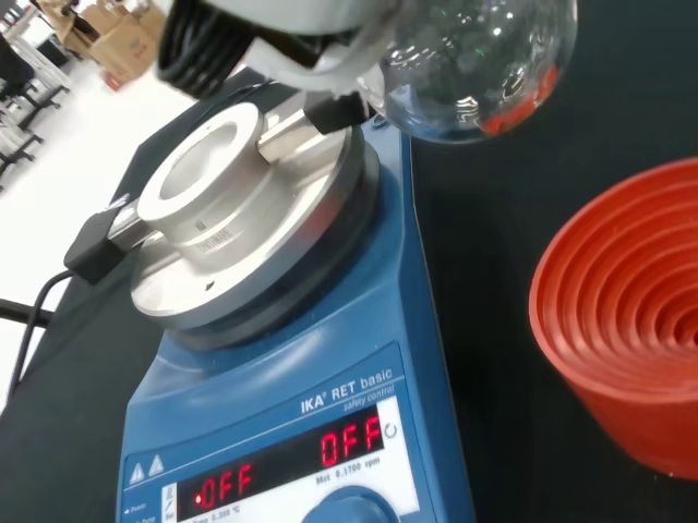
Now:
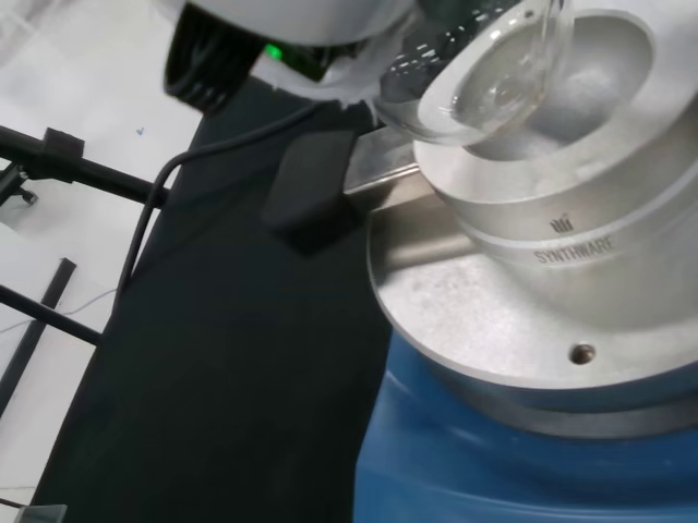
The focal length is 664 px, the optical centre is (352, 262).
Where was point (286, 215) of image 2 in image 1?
[76, 257]
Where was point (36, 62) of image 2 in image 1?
out of view
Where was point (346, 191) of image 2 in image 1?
[109, 237]
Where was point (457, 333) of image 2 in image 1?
[162, 297]
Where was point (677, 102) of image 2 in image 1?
[235, 157]
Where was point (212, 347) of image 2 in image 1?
[74, 410]
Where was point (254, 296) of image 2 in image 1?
[108, 367]
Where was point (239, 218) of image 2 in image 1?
[102, 318]
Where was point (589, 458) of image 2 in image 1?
[239, 354]
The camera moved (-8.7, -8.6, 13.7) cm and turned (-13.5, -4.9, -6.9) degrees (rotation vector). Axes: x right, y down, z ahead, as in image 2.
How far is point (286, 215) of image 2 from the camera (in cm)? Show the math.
Match in image 1: (76, 257)
Lens distortion: small
With the camera's turn undone = (76, 257) rotated by (13.5, 4.9, 6.9) degrees = (144, 70)
Disparity in y = 70 − 215 = -145 px
Pixels from centre = 70 − 262 = -192 px
Depth = (focal length × move down − pixels from centre × move ahead) ÷ disparity = (664 × (-8.6) − (-192) × 13.7) ÷ (-145) = (-5710.4 − (-2630.4)) ÷ (-145) = -3080 ÷ (-145) = 21.2 cm
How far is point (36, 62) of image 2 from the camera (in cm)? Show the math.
Match in image 1: out of view, so can't triangulate
Estimated depth ≈ 481.6 cm
